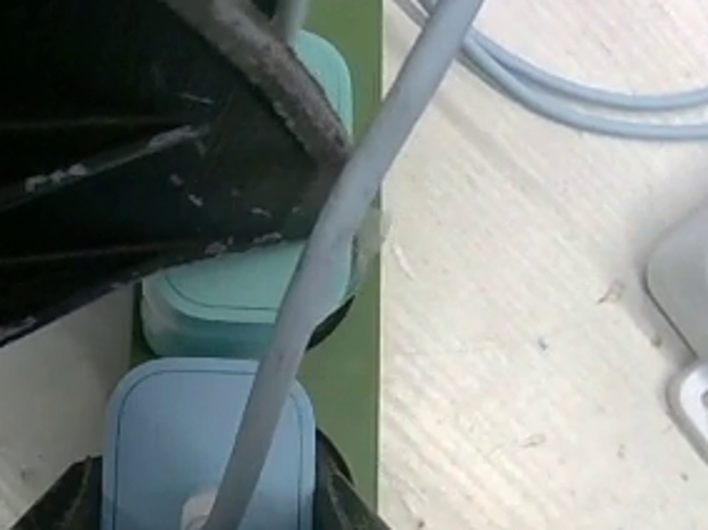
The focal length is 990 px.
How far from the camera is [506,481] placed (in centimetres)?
21.9

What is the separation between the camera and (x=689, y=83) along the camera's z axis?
24.0 centimetres

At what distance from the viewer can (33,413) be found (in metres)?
0.197

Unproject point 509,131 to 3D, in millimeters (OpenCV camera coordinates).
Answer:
(33, -29, 228)

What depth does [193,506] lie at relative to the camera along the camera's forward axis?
4.87 inches

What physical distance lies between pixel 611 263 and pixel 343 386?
83mm

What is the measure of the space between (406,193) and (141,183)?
12.5 centimetres

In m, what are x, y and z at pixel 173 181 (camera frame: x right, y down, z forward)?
(-0.019, -0.009, 0.103)

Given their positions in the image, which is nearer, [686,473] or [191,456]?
[191,456]

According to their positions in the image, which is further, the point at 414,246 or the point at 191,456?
the point at 414,246

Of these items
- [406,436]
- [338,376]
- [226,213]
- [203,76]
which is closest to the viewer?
[203,76]

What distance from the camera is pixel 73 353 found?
0.655 ft

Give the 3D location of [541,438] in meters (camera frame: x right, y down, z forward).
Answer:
(0.041, 0.039, 0.222)

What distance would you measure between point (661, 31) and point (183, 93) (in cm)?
17.3

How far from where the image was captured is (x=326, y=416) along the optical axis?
0.572 ft

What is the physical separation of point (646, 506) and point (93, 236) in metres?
0.164

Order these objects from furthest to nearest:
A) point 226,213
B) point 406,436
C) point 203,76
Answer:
1. point 406,436
2. point 226,213
3. point 203,76

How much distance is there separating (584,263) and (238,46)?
154 millimetres

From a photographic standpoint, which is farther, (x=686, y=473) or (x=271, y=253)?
(x=686, y=473)

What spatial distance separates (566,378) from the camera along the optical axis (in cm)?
22.5

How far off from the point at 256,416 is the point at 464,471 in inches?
4.44

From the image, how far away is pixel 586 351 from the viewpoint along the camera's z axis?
0.744 feet

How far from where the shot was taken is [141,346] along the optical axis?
0.553ft
